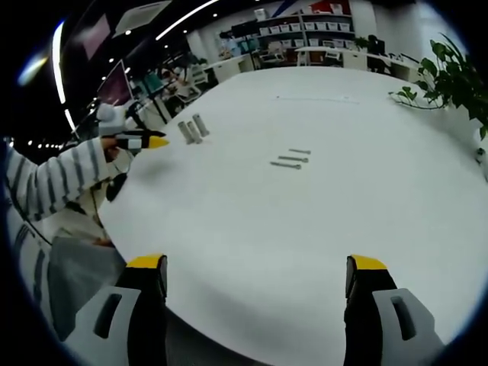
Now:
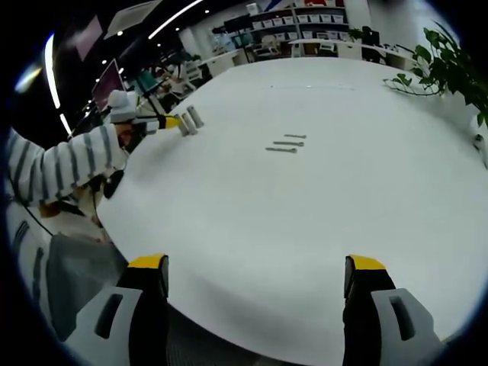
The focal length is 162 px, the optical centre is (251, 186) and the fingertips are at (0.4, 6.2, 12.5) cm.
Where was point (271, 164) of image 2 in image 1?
[275, 178]
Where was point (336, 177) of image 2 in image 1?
[339, 193]
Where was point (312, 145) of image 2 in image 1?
[316, 159]
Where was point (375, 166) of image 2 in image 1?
[377, 183]
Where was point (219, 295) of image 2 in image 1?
[218, 299]
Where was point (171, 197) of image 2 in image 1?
[174, 206]
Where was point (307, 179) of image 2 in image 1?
[310, 195]
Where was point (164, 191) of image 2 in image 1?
[167, 199]
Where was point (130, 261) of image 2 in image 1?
[129, 261]
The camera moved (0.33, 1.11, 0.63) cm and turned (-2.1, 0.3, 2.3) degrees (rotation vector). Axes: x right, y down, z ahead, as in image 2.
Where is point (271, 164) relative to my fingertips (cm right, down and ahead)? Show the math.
Match in image 1: (275, 178)
Lens distortion: small
Without the rotation = (275, 178) rotated by (2.1, -0.3, -2.3) degrees = (274, 171)
Disparity in y = 171 - 164 = 7 px, too small to triangulate
Estimated depth: about 24.4 cm
Right of the camera = (x - centre x) * depth / focal length = (271 - 251) * 24.4 / 162 = 3.0 cm
Down from the camera = (y - centre y) * depth / focal length = (164 - 186) * 24.4 / 162 = -3.3 cm
Offset = (right, down, depth) - fingertips = (3.0, -3.3, 24.4) - (0.4, 6.2, 12.5) = (2.6, -9.5, 11.9) cm
Would the fingertips close on that exact spot? no
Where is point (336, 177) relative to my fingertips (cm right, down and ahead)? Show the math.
Match in image 1: (339, 193)
Lens distortion: too large to triangulate
Estimated depth: about 19.7 cm
Right of the camera: about 11.5 cm
Down from the camera: about -1.3 cm
Offset = (right, down, depth) - fingertips = (11.5, -1.3, 19.7) - (0.4, 6.2, 12.5) = (11.1, -7.5, 7.2) cm
Would the fingertips close on that exact spot? no
